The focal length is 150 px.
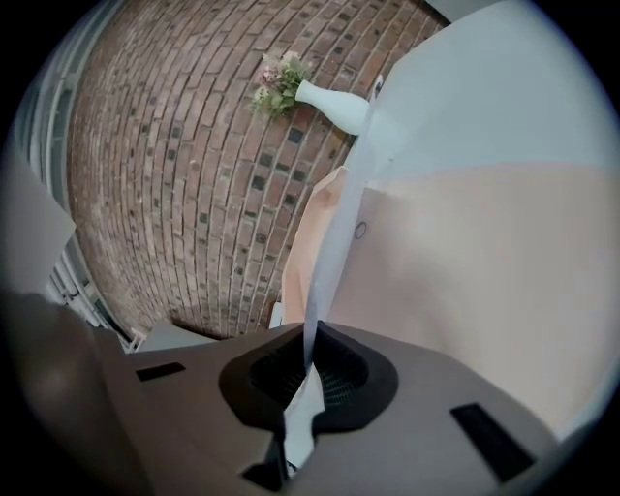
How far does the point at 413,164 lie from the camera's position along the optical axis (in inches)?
6.68

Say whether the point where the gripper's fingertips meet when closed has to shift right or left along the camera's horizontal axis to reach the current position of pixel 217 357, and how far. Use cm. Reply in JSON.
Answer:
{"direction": "left", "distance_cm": 3.6}

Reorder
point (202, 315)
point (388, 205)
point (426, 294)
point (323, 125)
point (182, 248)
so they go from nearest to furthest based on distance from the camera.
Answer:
point (426, 294)
point (388, 205)
point (323, 125)
point (182, 248)
point (202, 315)

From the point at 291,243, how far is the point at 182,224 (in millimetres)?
484

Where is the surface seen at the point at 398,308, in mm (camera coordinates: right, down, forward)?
(94, 63, 140)

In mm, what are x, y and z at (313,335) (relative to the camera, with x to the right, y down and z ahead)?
(1, 60, 95)

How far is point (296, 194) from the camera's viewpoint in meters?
0.510

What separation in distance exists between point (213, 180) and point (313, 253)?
1.468ft

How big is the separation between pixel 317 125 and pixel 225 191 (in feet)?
1.299

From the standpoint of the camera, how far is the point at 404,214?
169 millimetres

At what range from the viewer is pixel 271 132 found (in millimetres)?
400

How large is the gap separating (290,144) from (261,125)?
11.9 centimetres

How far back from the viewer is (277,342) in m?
0.074

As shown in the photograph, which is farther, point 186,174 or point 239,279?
point 239,279

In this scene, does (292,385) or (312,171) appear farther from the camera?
(312,171)

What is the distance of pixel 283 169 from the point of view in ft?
1.520

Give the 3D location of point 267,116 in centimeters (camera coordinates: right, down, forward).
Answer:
(-14.2, -43.8, 37.3)

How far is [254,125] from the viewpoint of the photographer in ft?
1.252

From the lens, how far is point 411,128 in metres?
0.183

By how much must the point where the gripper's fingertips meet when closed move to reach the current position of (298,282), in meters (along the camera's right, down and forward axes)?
(-0.032, 0.047, 0.348)

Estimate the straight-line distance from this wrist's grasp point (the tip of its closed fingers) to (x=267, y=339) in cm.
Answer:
3.6

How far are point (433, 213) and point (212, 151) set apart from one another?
62.8 centimetres

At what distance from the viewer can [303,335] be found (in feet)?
0.298

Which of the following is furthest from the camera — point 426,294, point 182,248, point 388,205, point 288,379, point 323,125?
point 182,248

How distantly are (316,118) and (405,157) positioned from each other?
379 millimetres

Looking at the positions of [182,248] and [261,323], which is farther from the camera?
[261,323]

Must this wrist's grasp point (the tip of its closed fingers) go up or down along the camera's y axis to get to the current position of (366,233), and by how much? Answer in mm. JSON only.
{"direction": "up", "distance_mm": 79}
